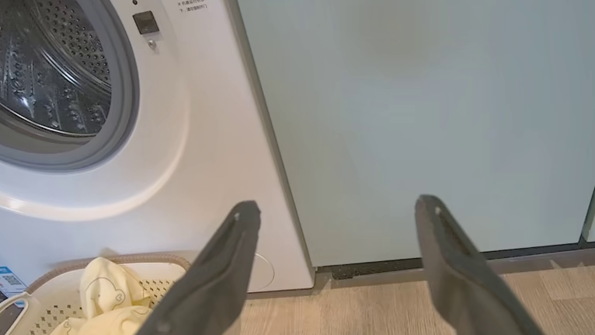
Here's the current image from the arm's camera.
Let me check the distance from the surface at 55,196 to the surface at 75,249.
My estimate is 9.7 centimetres.
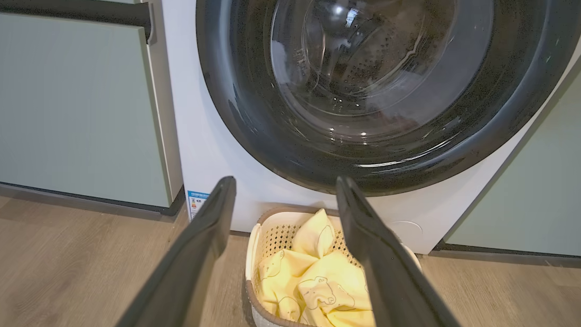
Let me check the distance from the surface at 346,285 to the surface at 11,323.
My estimate is 62.1 centimetres.
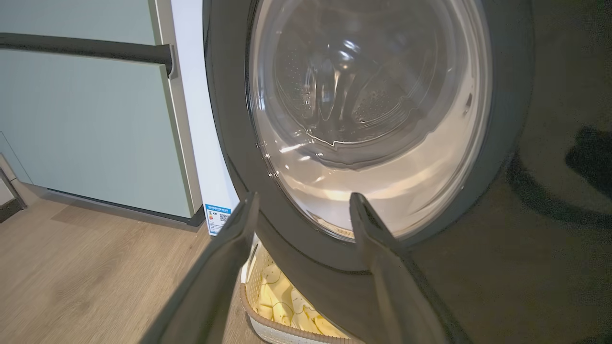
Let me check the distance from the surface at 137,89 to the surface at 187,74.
My estimate is 10.9 centimetres.
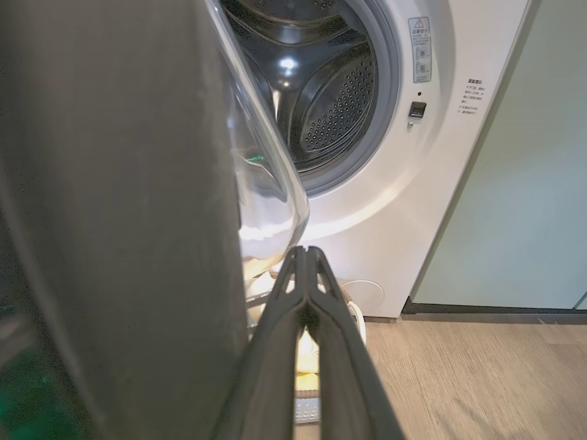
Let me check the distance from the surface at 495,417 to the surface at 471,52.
My estimate is 62.8 centimetres.
